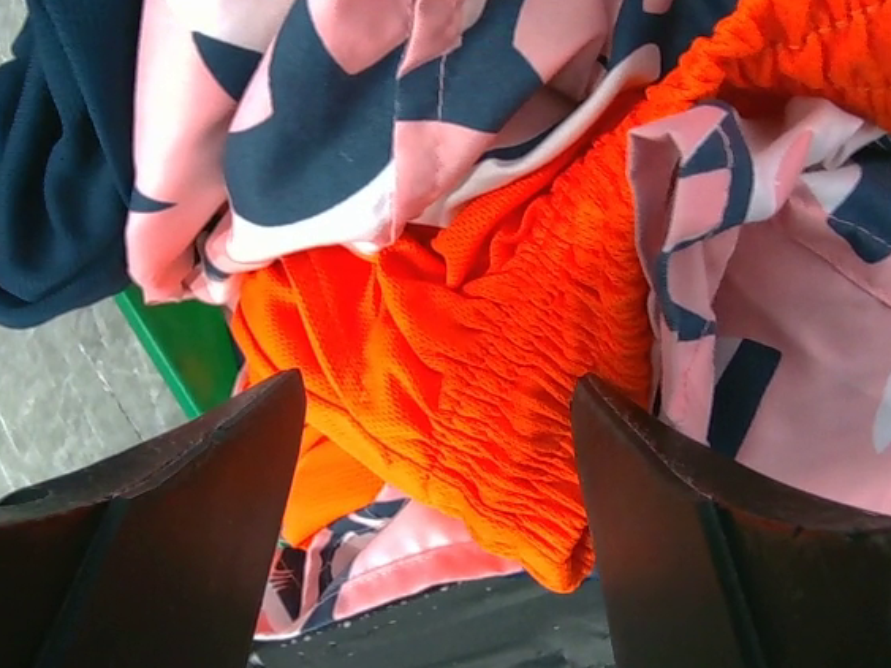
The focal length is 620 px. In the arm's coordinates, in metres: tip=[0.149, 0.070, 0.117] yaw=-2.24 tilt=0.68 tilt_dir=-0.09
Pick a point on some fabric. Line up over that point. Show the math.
Fabric: at (478, 318)
Spot straight below the gripper: (460, 365)
Gap right in the picture ~ 0.004 m
Gap up in the picture ~ 0.012 m
Picture right, in the arm's axes = (cos(yaw), sin(yaw)) = (cos(-2.24), sin(-2.24)) = (-0.620, -0.784)
Picture up, in the arm's axes = (-sin(yaw), cos(yaw)) = (0.784, -0.620)
Move = gap right * picture right + gap up * picture up = 0.004 * (-0.620, -0.784) + 0.012 * (0.784, -0.620) = (0.007, -0.011) m
Goal = tip + move = (0.149, 0.070) + (0.007, -0.011) = (0.156, 0.059) m
Distance to move = sqrt(0.007**2 + (-0.011)**2) = 0.013 m
Lined up to begin with (within 0.02 m)? 0.013 < 0.02, so yes
